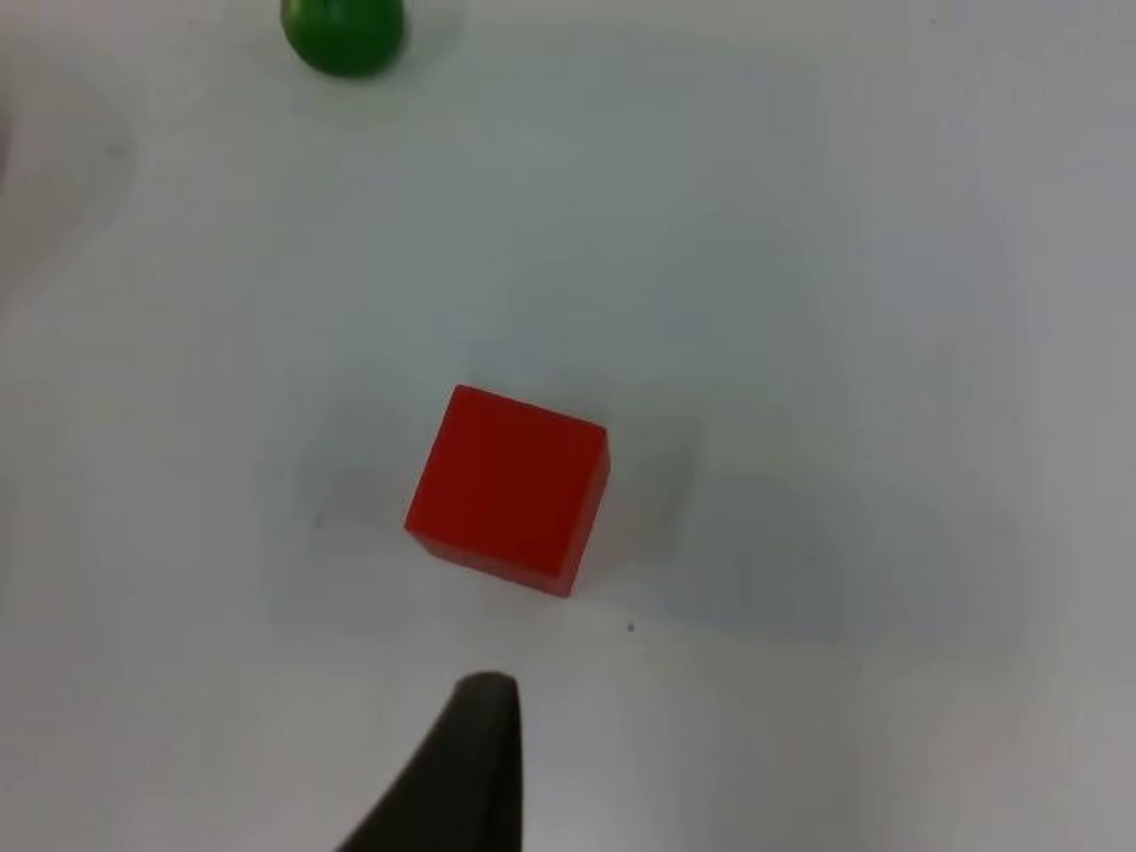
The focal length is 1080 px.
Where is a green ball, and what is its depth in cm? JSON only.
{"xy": [343, 32], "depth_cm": 40.0}
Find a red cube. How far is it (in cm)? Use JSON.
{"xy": [506, 489], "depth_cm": 32.2}
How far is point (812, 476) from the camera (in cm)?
37.0
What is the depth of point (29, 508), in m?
0.381
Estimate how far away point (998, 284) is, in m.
0.386
